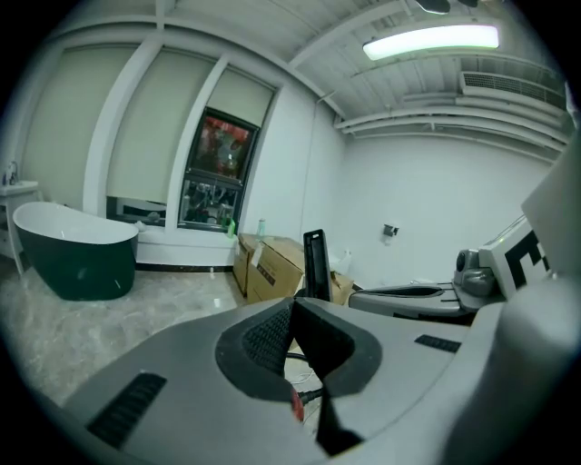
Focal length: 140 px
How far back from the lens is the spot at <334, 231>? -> roughly 2.3m
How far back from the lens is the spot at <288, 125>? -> roughly 1.5m
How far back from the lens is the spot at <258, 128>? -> roughly 1.5m
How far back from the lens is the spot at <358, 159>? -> roughly 2.1m
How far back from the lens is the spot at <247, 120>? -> roughly 1.4m
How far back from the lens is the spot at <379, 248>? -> roughly 1.8m
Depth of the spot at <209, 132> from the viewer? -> roughly 1.3m
